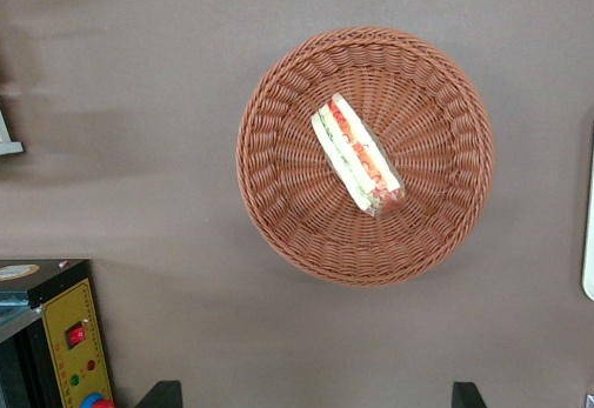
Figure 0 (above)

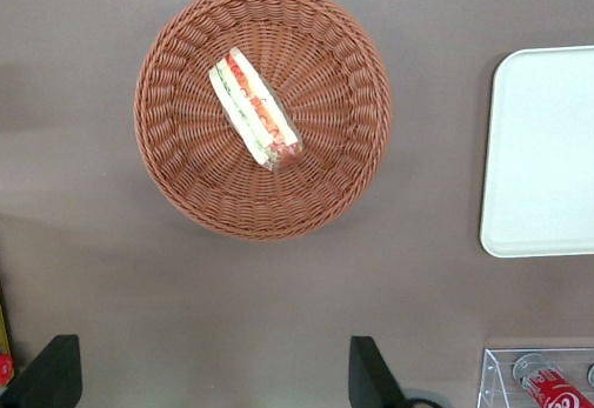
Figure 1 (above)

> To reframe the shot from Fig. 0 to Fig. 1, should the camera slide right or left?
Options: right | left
right
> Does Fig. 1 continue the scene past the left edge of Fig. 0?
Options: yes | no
no
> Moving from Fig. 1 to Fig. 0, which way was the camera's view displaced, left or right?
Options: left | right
left
